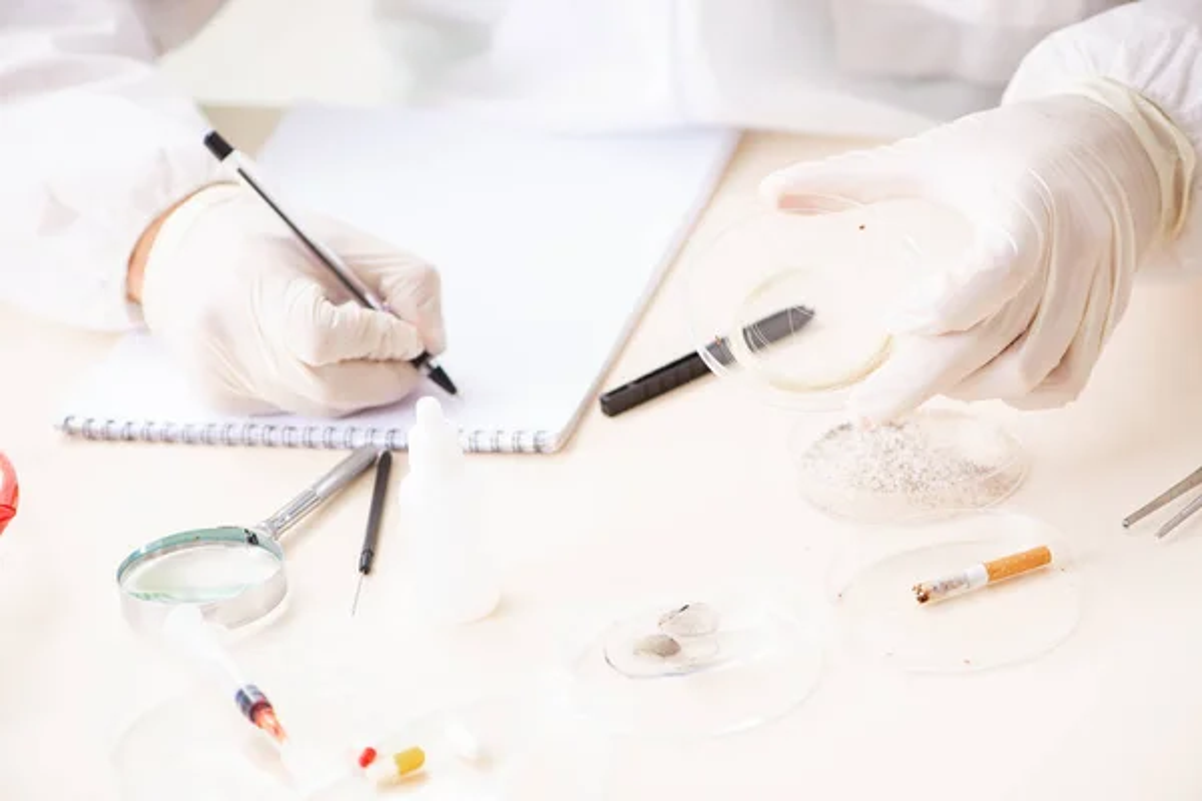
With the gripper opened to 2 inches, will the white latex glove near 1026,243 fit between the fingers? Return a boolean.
false

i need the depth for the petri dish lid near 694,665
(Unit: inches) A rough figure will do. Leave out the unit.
34

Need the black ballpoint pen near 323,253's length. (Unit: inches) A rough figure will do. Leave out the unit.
6

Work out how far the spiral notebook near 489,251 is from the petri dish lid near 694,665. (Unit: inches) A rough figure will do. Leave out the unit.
12

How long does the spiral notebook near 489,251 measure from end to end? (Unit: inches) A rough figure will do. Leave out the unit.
12

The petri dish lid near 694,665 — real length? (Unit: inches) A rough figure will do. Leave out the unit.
3

